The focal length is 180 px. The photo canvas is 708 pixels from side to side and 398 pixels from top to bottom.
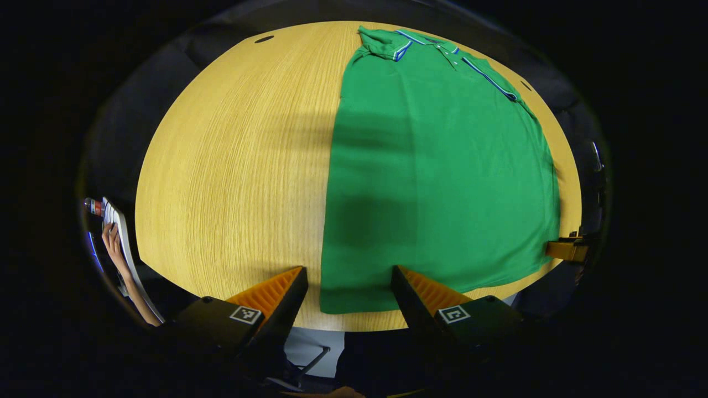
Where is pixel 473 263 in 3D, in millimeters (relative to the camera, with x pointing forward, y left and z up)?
(134, -117, -67)

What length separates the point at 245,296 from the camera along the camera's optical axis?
8.4 cm

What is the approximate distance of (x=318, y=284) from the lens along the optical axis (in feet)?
0.439

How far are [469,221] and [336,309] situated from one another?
15.1 cm

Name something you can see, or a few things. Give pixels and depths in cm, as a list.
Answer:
- green polo shirt (437, 166): 14.3 cm
- wooden table (232, 160): 14.2 cm

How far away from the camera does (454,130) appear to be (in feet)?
0.489

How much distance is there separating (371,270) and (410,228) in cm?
5.0

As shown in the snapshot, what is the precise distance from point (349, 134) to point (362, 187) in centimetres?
5.6

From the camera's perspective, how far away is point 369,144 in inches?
5.73

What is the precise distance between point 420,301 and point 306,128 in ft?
0.596

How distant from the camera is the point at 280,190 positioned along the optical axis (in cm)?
14.0

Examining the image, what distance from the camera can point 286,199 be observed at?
0.459ft

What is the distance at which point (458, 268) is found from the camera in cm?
13.3

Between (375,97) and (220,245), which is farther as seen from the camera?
(375,97)

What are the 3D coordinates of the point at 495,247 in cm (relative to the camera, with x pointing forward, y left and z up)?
(13.5, -14.9, -5.2)

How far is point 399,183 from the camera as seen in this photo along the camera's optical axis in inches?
5.56
